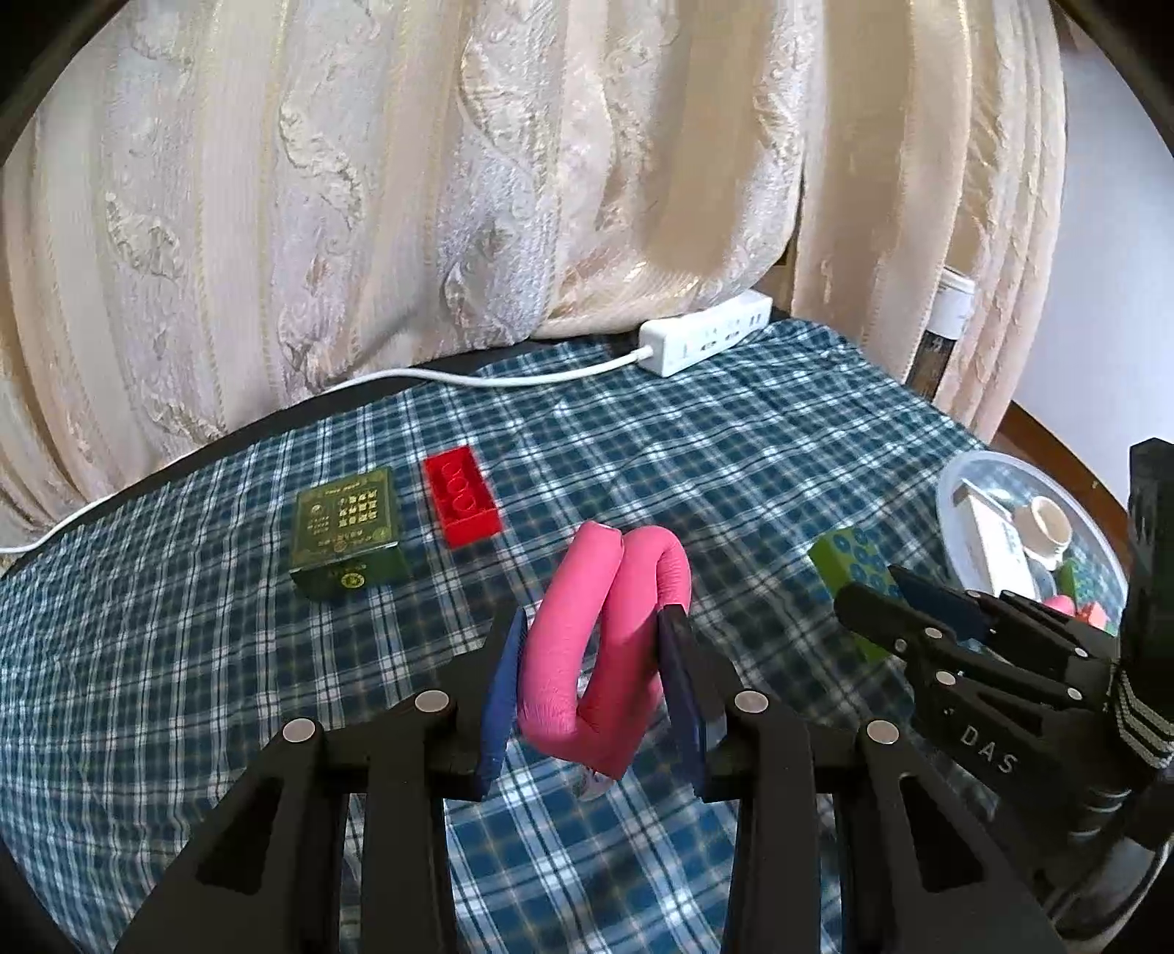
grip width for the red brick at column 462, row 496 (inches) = 1.3
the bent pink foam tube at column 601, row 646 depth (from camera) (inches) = 4.6
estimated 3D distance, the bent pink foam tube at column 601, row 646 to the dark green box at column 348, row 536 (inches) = 6.4
